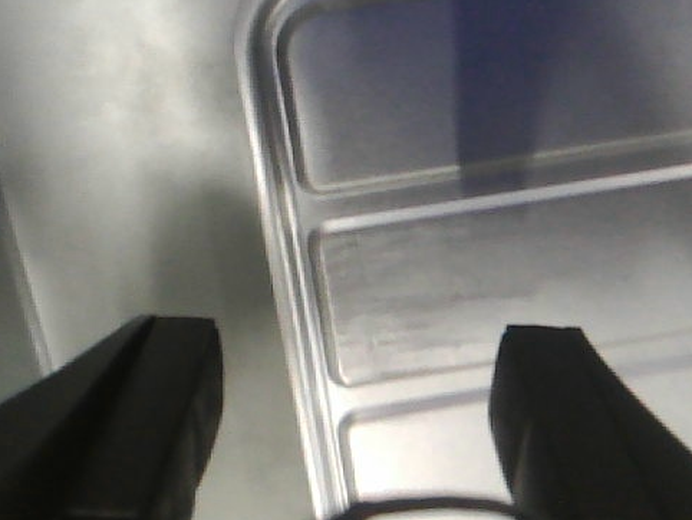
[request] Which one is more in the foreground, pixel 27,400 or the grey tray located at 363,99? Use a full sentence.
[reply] Of pixel 27,400 and the grey tray located at 363,99, the one in front from the camera's view is pixel 27,400.
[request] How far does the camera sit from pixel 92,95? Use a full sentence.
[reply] From the lens, pixel 92,95 is about 150 mm away.
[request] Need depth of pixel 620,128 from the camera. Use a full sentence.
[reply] Pixel 620,128 sits 155 mm from the camera.
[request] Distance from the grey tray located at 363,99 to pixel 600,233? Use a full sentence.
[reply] Between pixel 600,233 and the grey tray located at 363,99, the distance is 62 mm.
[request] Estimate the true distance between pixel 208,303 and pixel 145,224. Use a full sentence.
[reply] In the real scene, pixel 208,303 and pixel 145,224 are separated by 23 mm, point to point.
